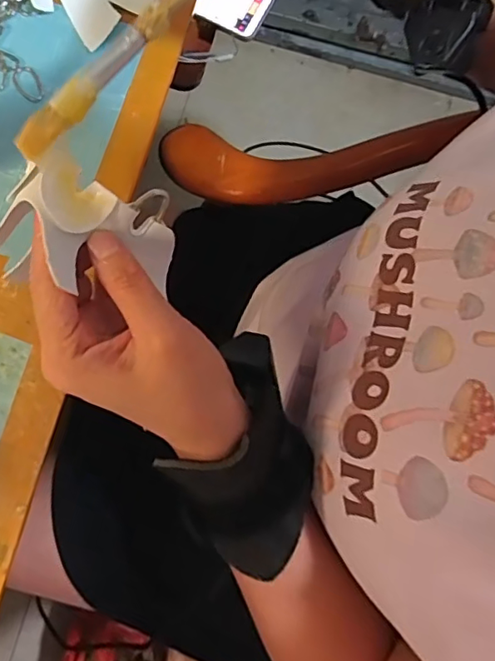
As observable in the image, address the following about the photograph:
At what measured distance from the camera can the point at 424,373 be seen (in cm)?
27.4

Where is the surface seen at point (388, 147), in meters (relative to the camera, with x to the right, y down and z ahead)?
(0.116, -0.168, 0.485)

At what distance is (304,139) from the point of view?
126.1 cm

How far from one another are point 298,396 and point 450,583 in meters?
0.136

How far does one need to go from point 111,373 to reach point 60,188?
3.28 inches

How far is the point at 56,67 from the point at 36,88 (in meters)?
0.025

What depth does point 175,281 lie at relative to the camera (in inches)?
31.05

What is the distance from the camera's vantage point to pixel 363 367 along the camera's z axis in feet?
0.963

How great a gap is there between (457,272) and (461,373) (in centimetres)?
4.6

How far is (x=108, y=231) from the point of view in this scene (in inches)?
9.29

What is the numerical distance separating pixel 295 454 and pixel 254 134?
109.6 cm

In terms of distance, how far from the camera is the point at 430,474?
10.16 inches

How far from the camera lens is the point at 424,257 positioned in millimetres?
289

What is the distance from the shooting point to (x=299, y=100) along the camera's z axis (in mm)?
1235

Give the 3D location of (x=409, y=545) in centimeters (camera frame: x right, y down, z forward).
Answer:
(5.6, 7.7, 25.8)

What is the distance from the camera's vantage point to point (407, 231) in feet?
0.975

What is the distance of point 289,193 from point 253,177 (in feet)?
0.117

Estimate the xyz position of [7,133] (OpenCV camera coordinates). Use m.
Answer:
(-0.188, -0.157, 0.364)
